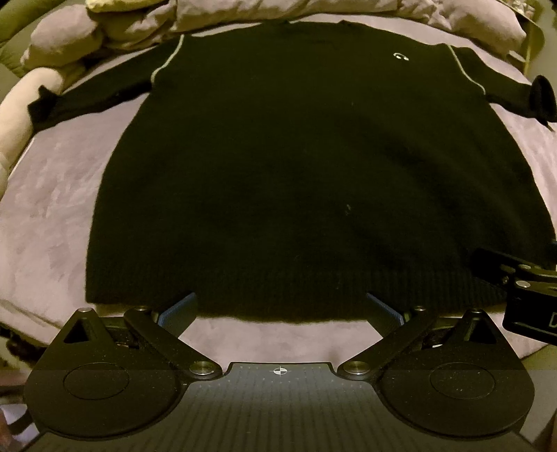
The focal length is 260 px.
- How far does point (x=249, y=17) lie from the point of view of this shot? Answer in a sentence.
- The depth of point (x=249, y=17) is 0.497 metres.
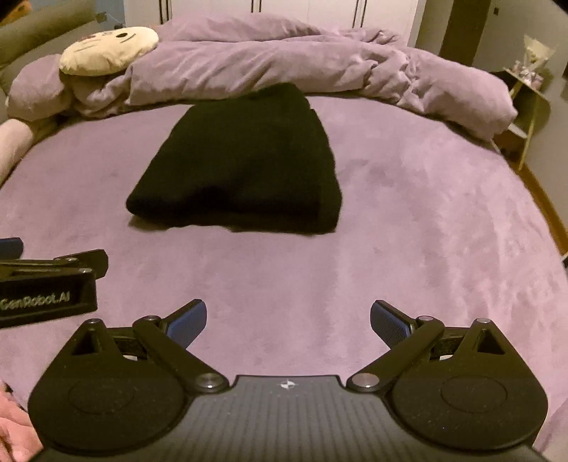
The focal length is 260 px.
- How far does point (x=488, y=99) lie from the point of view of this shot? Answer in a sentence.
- The depth of point (x=488, y=99) is 0.465 metres.
